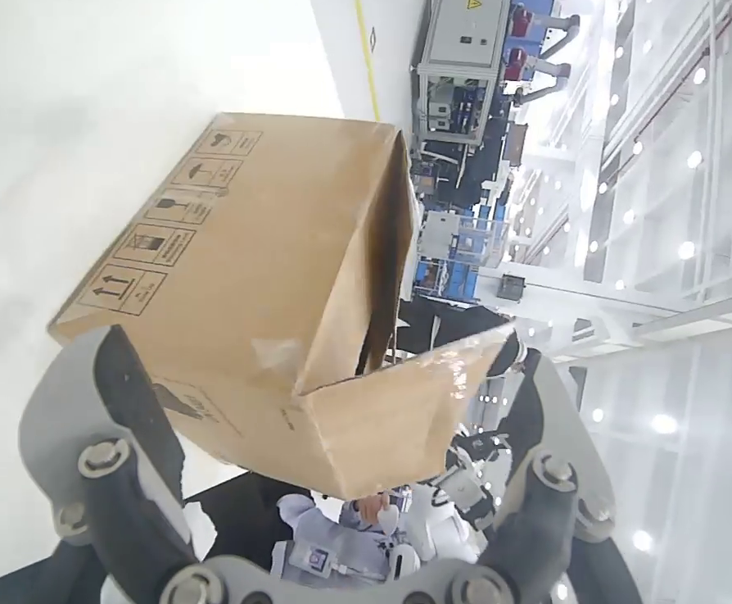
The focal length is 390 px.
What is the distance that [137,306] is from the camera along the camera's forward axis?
8.88 inches

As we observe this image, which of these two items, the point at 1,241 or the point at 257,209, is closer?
the point at 1,241

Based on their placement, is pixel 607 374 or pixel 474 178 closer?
pixel 474 178

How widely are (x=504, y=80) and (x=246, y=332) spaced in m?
5.256

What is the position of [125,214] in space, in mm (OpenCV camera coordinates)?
(-167, -61, 267)

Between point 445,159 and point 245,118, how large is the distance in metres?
5.517

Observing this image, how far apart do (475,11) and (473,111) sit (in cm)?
97.3

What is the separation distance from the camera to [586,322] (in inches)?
287.10

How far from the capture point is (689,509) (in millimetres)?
4708

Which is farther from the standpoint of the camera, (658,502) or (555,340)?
(555,340)

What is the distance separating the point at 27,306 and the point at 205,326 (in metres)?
0.102

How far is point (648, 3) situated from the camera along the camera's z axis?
6081 millimetres

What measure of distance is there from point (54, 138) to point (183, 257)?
92 millimetres

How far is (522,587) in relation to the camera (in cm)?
6.0

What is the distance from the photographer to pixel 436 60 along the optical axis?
4.307 meters

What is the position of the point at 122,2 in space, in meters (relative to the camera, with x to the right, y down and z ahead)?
(-0.148, -0.183, 0.235)

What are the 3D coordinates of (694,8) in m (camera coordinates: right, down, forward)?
(4.574, -4.082, 5.454)

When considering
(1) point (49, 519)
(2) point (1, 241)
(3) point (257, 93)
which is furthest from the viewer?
(3) point (257, 93)

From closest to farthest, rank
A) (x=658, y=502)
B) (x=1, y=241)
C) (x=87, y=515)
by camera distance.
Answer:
(x=87, y=515) < (x=1, y=241) < (x=658, y=502)

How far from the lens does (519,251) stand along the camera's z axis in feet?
26.889

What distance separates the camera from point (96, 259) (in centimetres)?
24.8

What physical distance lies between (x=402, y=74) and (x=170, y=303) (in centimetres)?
437.8

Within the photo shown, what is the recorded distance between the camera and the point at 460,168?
18.140 ft
